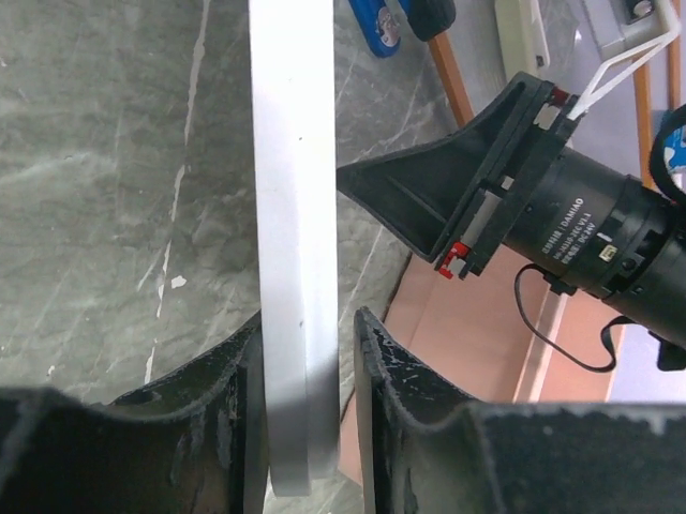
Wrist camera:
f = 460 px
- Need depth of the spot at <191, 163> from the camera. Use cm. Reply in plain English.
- The distance from the camera to the spot at <191, 163> is 25 cm.
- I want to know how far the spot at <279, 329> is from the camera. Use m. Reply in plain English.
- Along the camera's viewing axis, the spot at <279, 329> is 0.10 m out.
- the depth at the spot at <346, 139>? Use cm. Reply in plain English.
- The depth of the spot at <346, 139> is 35 cm.
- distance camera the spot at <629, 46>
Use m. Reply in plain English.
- The spot at <629, 46> lies at roughly 0.19 m from the camera.
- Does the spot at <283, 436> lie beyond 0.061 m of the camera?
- Yes
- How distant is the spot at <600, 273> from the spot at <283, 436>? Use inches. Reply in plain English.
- The direct distance between the spot at <283, 436> and the spot at <600, 273> works out to 7 in.
